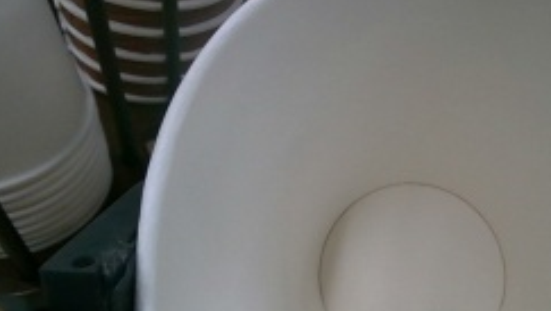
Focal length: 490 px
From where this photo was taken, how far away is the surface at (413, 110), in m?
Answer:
0.103 metres
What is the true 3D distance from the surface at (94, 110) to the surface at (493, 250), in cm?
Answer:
15.8 centimetres
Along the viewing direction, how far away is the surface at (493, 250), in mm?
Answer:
127 millimetres
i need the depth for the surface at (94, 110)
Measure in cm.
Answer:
20.7 centimetres
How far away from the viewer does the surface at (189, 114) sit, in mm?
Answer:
75 millimetres
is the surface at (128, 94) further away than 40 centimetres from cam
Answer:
No
